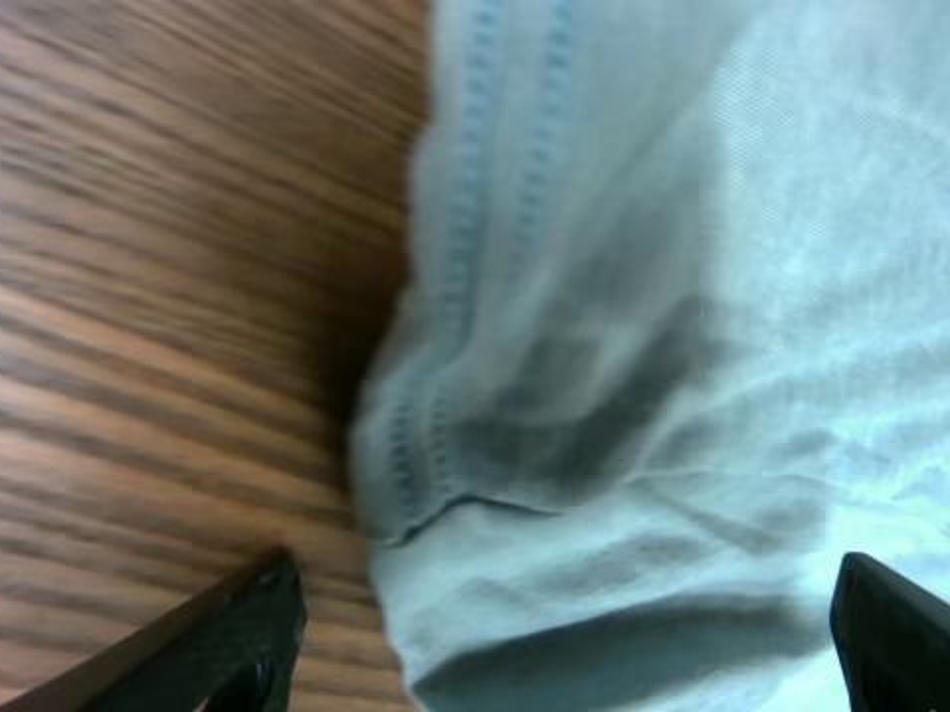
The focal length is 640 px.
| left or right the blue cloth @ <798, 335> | right |
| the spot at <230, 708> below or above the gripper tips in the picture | below |
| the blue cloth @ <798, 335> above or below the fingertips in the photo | above |
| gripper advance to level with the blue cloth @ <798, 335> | 4 centimeters |
